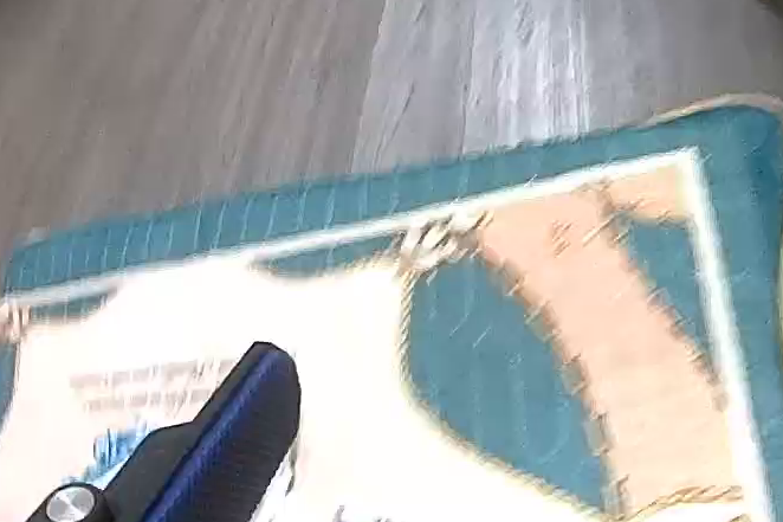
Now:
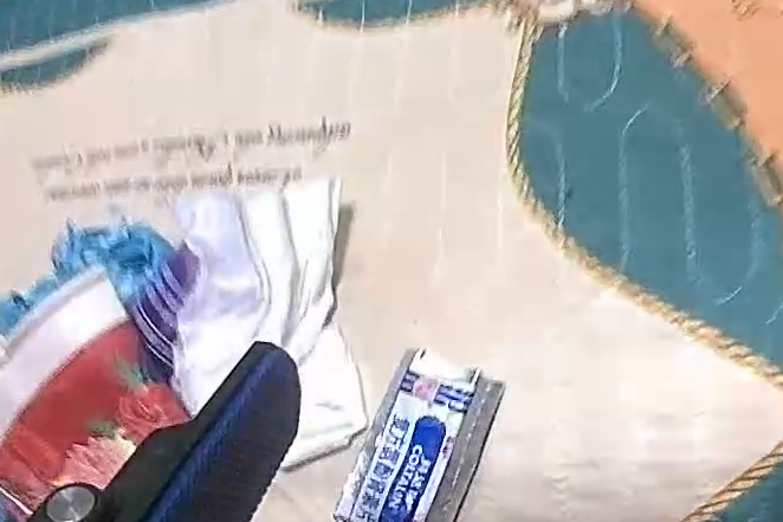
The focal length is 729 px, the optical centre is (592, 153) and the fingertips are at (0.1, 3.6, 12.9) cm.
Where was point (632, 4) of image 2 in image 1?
[478, 251]
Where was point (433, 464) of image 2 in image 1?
out of view
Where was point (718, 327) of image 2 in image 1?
[543, 478]
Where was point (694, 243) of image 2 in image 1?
[524, 423]
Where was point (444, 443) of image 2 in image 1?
out of view
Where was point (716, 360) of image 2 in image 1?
[543, 500]
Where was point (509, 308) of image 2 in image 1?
[404, 475]
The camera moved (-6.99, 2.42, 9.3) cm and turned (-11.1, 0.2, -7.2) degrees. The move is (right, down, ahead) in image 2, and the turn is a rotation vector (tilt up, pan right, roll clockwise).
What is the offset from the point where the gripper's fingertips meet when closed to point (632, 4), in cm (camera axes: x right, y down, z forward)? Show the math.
Same point in image 1: (478, 251)
Lens distortion: small
With the camera's turn undone = (478, 251) rotated by (11.1, -0.2, 7.2) degrees = (474, 94)
Parallax in x = 474 - 632 = -158 px
Pixels from centre = 474 - 592 = -118 px
Depth = (focal length * move right - pixels from centre * move ahead) / parallax = (729 * (-6.99) - (-118) * 9.3) / (-158) = (-5095.71 - (-1097.4)) / (-158) = -3998.31 / (-158) = 25.3 cm
Right of the camera = (x - centre x) * depth / focal length = (632 - 592) * 25.3 / 729 = 1.4 cm
Down from the camera = (y - centre y) * depth / focal length = (4 - 153) * 25.3 / 729 = -5.2 cm
From the fingertips = (right, down, depth) - fingertips = (1.4, -5.2, 25.3) - (0.1, 3.6, 12.9) = (1.3, -8.8, 12.4) cm
Between the fingers? no
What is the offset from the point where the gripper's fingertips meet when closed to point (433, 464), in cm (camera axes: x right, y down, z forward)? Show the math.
Same point in image 1: out of view, so can't triangulate
Depth by eye ~ 18.2 cm
Right of the camera ~ -4.3 cm
Down from the camera ~ 8.5 cm
From the fingertips = (right, down, depth) - fingertips = (-4.3, 8.5, 18.2) - (0.1, 3.6, 12.9) = (-4.4, 4.9, 5.3) cm
Between the fingers? no
